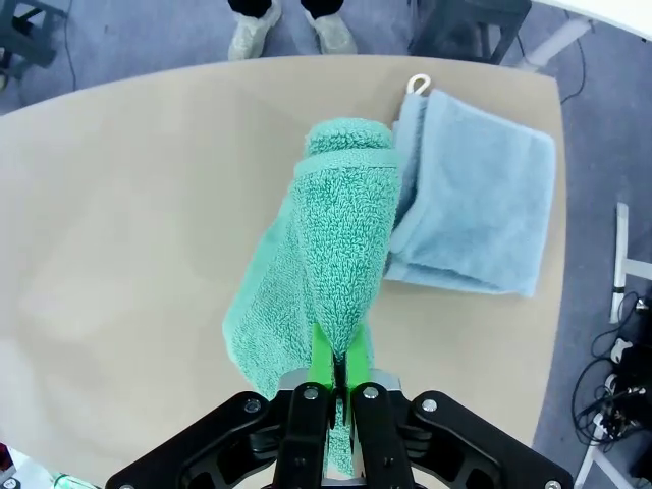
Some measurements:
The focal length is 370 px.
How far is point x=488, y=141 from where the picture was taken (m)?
0.334 m
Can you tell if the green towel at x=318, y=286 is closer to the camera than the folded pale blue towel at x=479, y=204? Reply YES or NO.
YES
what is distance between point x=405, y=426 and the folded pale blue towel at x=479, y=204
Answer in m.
0.289 m
